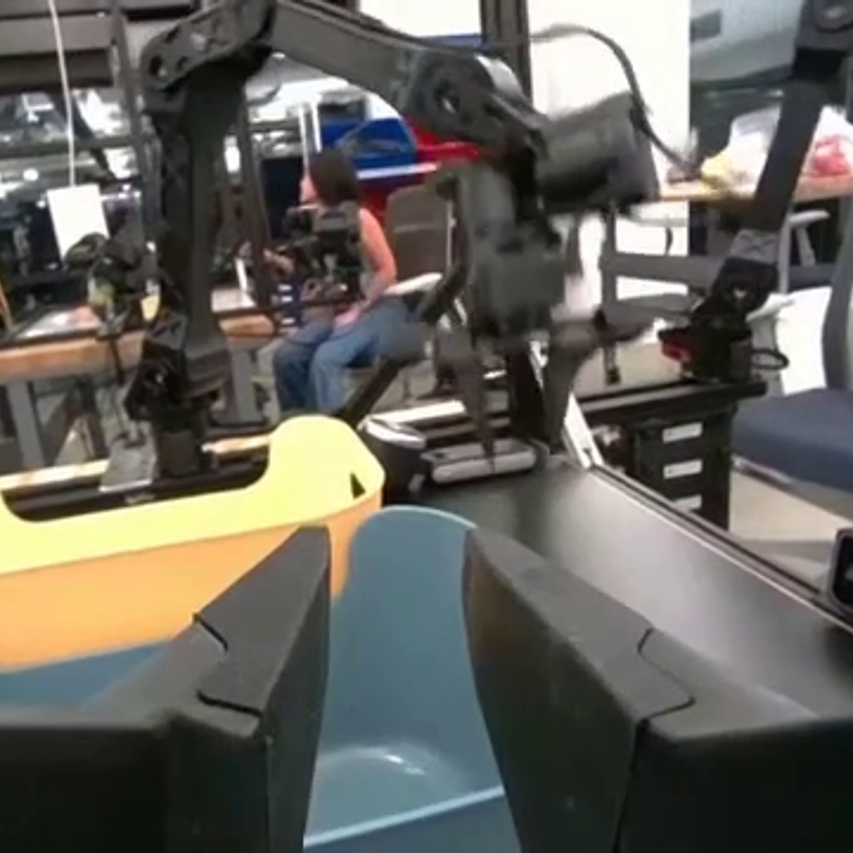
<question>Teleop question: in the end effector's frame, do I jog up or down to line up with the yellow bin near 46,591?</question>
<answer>down</answer>
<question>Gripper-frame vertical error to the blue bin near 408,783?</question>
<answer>down: 21.5 centimetres</answer>
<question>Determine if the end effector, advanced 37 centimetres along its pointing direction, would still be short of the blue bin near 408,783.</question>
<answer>no</answer>
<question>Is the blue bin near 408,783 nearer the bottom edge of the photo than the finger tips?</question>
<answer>yes</answer>
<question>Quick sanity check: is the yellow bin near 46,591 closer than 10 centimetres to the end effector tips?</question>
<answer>no</answer>
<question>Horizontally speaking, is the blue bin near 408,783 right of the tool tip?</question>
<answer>yes</answer>
